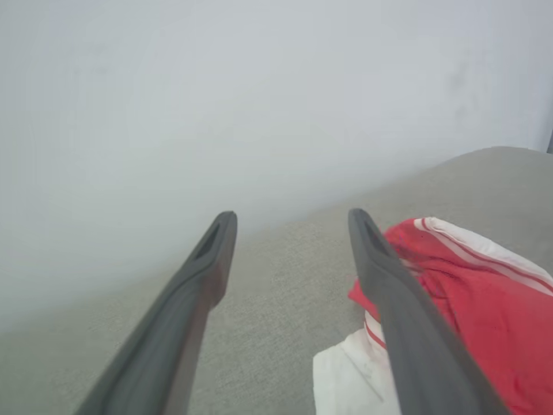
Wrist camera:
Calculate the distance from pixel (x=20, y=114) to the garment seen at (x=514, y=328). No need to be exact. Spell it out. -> Sixty-one centimetres
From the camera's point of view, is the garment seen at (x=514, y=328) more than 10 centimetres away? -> Yes
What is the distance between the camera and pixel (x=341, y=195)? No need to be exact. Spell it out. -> Sixty-six centimetres
